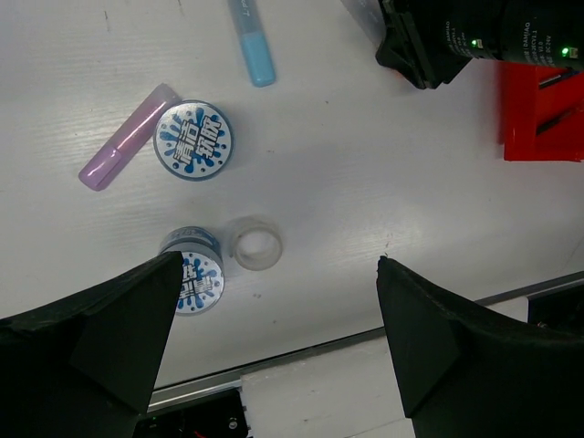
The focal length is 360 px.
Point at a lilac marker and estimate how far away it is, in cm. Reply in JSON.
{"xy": [139, 128], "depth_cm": 32.9}
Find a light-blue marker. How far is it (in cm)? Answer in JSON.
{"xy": [244, 15], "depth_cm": 32.0}
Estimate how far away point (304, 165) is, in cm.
38.1
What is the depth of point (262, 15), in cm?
33.5
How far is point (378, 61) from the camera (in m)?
0.362
